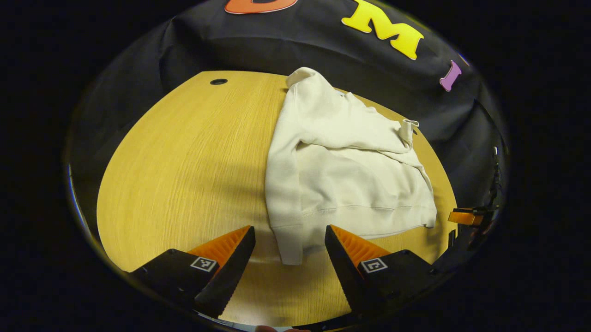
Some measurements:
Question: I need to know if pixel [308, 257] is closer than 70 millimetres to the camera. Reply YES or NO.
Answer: NO

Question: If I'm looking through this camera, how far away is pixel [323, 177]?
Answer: 192 millimetres

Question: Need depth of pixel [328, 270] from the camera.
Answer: 144 millimetres

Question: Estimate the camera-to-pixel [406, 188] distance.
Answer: 237 millimetres

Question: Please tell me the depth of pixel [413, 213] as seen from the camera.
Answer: 208 millimetres

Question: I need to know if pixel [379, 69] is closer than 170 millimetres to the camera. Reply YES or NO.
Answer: NO

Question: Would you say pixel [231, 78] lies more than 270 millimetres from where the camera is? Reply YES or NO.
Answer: YES

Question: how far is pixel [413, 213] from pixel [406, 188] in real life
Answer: 62 millimetres

